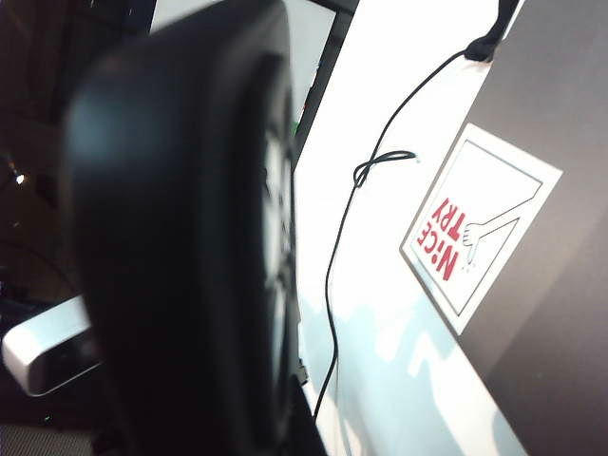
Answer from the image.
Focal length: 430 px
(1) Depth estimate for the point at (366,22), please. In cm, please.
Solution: 65.0
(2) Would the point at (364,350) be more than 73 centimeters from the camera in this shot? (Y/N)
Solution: N
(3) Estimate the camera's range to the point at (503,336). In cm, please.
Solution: 19.1
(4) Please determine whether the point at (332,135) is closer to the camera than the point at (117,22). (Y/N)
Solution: Y
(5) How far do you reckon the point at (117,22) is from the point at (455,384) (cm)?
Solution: 455.5
